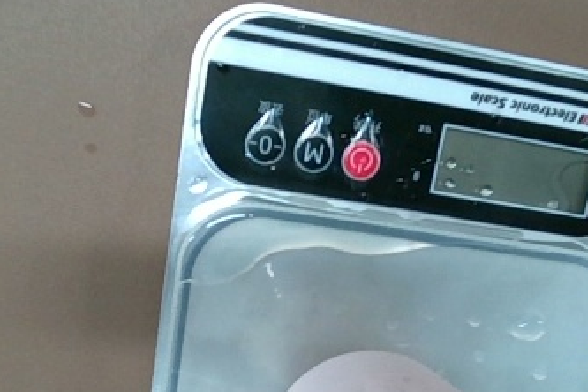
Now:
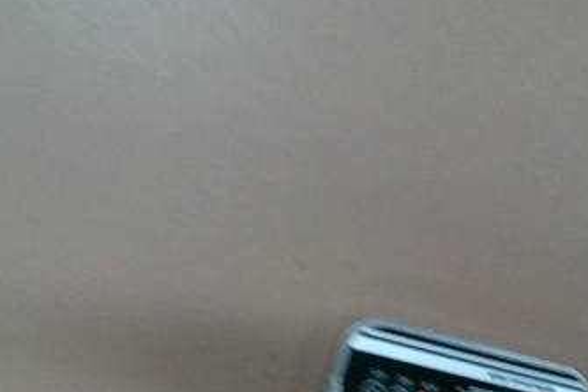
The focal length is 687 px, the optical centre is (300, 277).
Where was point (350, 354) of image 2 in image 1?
[212, 73]
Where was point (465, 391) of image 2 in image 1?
[432, 130]
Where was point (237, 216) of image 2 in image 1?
out of view
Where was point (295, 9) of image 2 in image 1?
out of view
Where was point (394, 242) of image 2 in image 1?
out of view
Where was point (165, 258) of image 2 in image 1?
out of view
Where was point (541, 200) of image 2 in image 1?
out of view
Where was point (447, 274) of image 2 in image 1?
out of view
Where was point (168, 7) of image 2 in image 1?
out of view
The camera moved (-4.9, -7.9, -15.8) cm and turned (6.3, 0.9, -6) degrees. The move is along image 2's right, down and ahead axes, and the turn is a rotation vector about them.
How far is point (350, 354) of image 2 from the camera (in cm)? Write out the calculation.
Same point in image 1: (212, 73)
Lens distortion: small
With the camera's turn undone = (212, 73) rotated by (-6.3, -0.9, 6) degrees = (221, 144)
Parallax in y = 144 - 354 = -210 px
Pixels from centre = 144 - 277 = -133 px
Depth = (focal length · move down - pixels from centre · move ahead) / parallax = (687 · (-7.9) - (-133) · (-15.8)) / (-210) = (-5427.3 - 2101.4) / (-210) = -7528.7 / (-210) = 35.9 cm
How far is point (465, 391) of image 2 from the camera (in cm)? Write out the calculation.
Same point in image 1: (432, 130)
Lens distortion: small
With the camera's turn undone = (432, 130) rotated by (-6.3, -0.9, 6) degrees = (429, 221)
Parallax in y = 221 - 391 = -170 px
Pixels from centre = 221 - 277 = -56 px
Depth = (focal length · move down - pixels from centre · move ahead) / parallax = (687 · (-7.9) - (-56) · (-15.8)) / (-170) = (-5427.3 - 884.8) / (-170) = -6312.1 / (-170) = 37.1 cm
